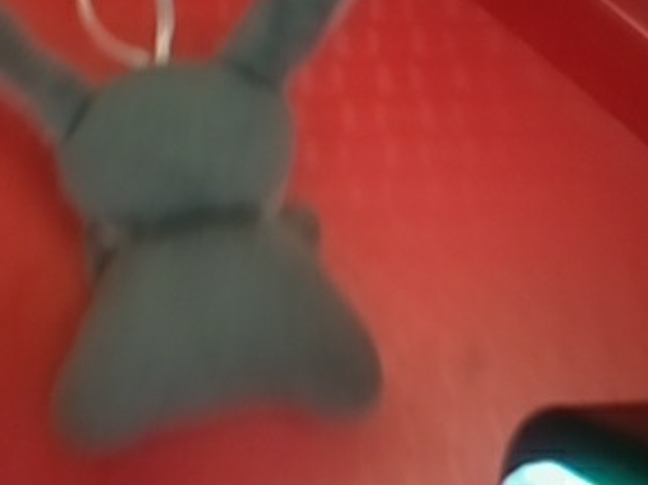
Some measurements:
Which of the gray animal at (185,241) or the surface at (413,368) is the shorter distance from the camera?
The gray animal at (185,241).
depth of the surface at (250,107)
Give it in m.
0.109 m.
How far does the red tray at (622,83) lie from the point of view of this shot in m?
0.155 m.
